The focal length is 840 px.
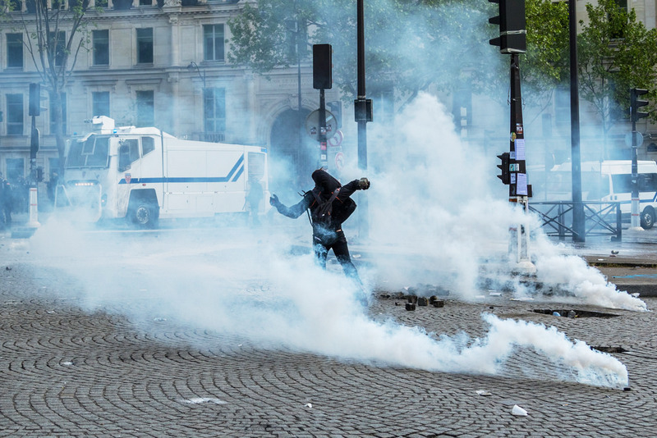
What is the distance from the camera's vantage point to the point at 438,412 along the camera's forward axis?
4574 millimetres

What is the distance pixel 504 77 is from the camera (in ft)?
77.6

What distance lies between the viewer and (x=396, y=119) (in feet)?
48.9

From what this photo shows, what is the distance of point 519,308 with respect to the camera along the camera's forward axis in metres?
9.12

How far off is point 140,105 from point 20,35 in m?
3.25

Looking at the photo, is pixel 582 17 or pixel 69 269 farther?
pixel 582 17

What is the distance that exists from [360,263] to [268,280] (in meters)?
2.03

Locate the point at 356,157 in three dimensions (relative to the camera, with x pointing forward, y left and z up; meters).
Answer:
(18.44, -0.60, 1.35)

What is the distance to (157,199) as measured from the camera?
24.7 m

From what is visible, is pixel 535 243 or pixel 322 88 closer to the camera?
pixel 535 243

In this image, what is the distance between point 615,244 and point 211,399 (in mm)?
14533

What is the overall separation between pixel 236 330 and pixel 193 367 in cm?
158

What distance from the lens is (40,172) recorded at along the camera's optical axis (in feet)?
77.0

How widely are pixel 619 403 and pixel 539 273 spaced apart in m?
5.89

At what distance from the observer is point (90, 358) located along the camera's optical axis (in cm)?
621

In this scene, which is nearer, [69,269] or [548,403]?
[548,403]

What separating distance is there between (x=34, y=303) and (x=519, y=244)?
20.8 feet

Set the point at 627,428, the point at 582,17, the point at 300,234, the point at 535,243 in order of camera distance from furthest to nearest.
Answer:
the point at 582,17 → the point at 300,234 → the point at 535,243 → the point at 627,428

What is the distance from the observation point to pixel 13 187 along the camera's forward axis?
27.9 metres

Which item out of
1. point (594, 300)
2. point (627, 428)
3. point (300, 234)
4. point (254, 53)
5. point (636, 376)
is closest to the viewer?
point (627, 428)

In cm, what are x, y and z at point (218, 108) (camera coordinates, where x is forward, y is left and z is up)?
(1791, 236, 236)

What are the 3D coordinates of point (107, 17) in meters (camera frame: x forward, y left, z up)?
(13.96, 3.68, 3.36)

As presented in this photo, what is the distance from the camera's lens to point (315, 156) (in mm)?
17641
